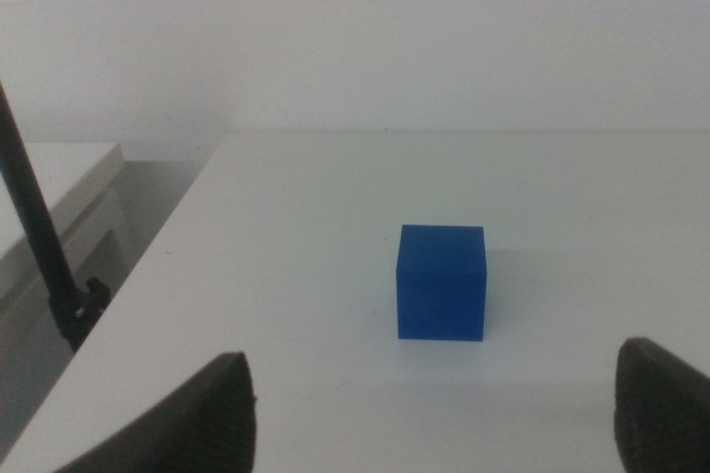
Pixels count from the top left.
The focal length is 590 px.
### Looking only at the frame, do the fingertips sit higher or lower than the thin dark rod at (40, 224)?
Lower

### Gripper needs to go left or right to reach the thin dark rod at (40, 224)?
left

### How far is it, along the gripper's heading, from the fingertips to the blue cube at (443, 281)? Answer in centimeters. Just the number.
19.6

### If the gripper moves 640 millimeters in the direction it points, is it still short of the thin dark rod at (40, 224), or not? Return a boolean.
False

